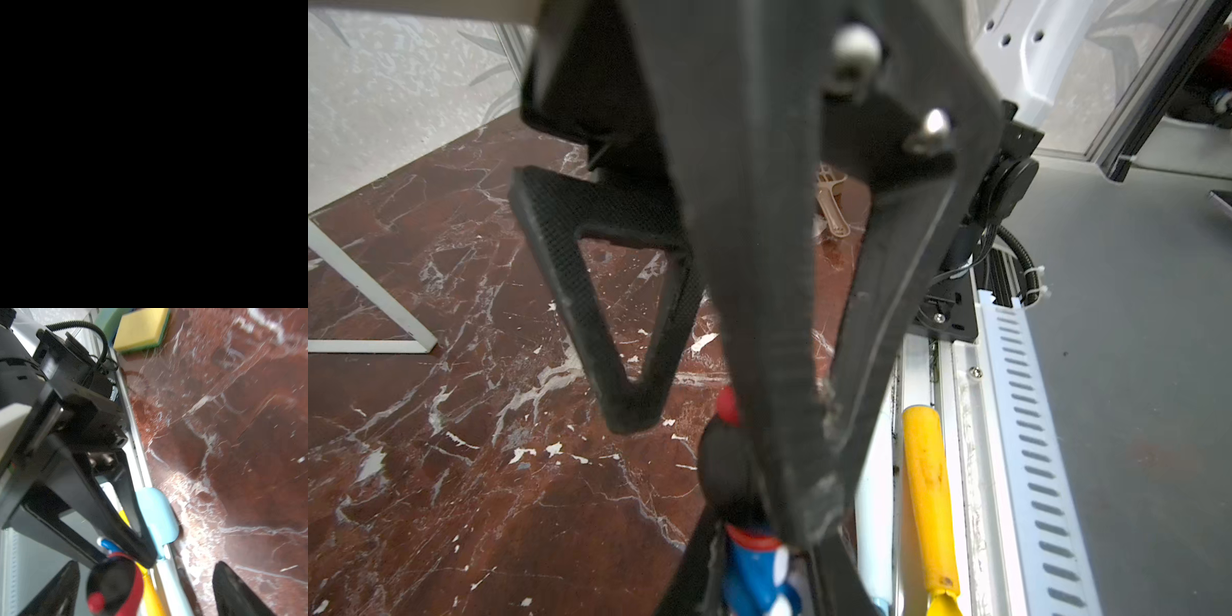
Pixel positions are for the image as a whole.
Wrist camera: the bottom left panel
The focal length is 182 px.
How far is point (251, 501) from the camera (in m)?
0.21
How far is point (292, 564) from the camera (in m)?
0.18
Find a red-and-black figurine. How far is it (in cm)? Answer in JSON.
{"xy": [112, 587], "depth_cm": 8.5}
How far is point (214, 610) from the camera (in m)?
0.21
